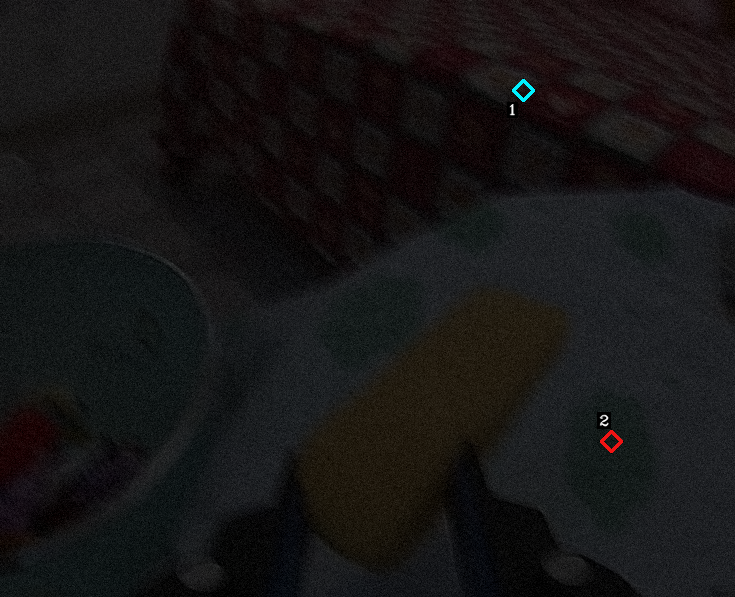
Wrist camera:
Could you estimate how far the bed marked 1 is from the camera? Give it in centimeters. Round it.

67

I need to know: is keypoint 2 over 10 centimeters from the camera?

Yes

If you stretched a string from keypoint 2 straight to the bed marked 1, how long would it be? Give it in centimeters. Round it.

56

